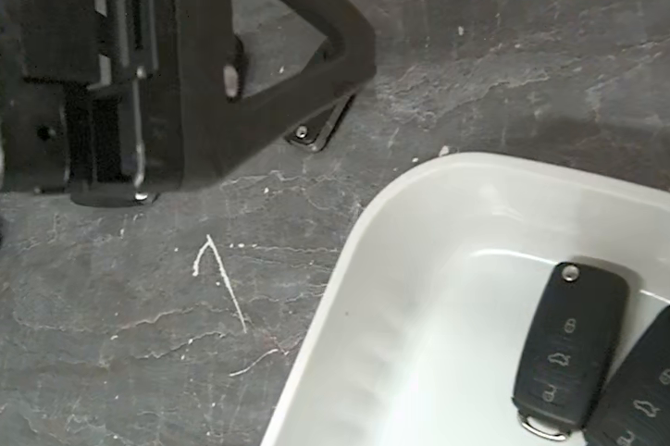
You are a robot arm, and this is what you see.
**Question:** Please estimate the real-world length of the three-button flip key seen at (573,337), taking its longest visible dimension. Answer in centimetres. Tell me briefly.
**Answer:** 6.9 cm end to end.

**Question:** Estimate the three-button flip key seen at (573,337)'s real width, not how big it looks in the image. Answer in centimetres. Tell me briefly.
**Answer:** 3.4 cm, roughly.

